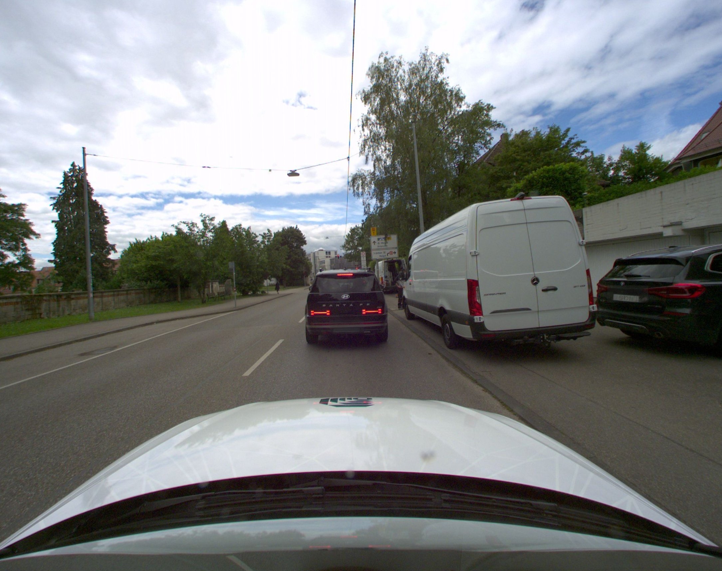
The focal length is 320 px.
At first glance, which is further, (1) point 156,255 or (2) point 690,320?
(1) point 156,255

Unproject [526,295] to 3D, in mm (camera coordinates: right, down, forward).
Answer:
(2535, 144, 5174)

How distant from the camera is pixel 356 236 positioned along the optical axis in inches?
2525

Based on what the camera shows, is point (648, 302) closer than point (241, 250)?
Yes

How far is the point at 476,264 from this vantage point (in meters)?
5.23

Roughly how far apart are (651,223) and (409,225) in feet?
40.3

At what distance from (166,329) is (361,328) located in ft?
30.1

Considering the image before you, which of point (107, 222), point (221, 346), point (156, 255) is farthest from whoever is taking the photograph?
point (107, 222)

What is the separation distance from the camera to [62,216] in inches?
1648

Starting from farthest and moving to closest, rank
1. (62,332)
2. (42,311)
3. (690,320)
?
(42,311)
(62,332)
(690,320)

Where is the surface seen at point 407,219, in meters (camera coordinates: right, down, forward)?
(2.94, -4.21, 20.84)

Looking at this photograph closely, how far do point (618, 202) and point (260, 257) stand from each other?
29085 millimetres

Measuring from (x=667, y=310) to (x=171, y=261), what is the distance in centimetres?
2926

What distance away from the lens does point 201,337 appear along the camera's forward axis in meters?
9.34

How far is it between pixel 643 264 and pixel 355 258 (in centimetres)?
5941

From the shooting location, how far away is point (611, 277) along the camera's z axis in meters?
5.94

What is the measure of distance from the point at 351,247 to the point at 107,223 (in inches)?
1602

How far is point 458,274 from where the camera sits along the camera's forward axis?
575 cm

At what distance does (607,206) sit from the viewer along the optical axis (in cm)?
1170

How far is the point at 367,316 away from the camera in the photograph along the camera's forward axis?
6.78 metres

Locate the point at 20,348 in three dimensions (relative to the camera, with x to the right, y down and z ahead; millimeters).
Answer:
(-9751, 1773, 8705)

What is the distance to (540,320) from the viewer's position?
206 inches

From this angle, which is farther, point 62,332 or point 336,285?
point 62,332
